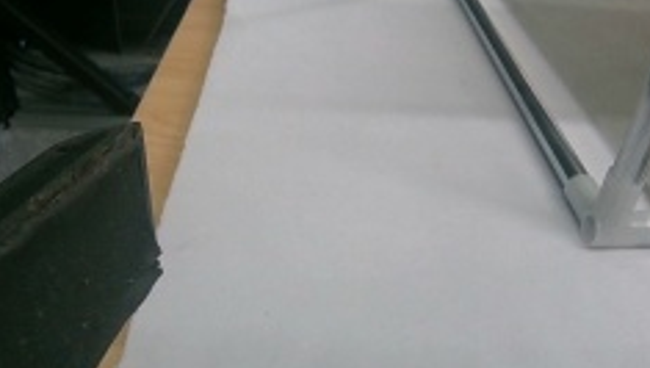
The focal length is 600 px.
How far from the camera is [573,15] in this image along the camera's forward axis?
346 mm

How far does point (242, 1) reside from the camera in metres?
0.337

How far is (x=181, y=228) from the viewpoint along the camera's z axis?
190 millimetres

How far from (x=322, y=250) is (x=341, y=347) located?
0.036m

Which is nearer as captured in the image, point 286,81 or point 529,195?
point 529,195

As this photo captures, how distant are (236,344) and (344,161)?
0.086m

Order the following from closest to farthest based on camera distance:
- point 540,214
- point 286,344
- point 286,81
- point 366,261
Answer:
point 286,344, point 366,261, point 540,214, point 286,81

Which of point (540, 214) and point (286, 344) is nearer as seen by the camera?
point (286, 344)

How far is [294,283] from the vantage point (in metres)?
0.174

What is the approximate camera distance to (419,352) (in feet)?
0.513

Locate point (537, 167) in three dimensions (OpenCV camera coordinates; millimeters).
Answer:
(82, -6, 225)

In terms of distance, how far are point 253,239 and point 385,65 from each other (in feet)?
0.439

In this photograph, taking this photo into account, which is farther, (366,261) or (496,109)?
(496,109)

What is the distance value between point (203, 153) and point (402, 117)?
3.25 inches

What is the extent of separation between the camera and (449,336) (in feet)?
0.528

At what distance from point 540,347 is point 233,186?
10.9 cm

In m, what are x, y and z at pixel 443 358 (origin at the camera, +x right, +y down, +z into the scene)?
(0.031, 0.044, 0.155)

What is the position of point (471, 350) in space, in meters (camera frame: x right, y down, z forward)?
(0.038, 0.043, 0.157)

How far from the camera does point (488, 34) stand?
0.316 meters

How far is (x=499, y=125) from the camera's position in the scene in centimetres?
24.8

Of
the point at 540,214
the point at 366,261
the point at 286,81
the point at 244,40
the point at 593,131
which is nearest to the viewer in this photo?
the point at 366,261

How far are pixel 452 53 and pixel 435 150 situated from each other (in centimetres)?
9.1

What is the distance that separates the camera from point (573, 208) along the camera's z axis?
0.665 feet
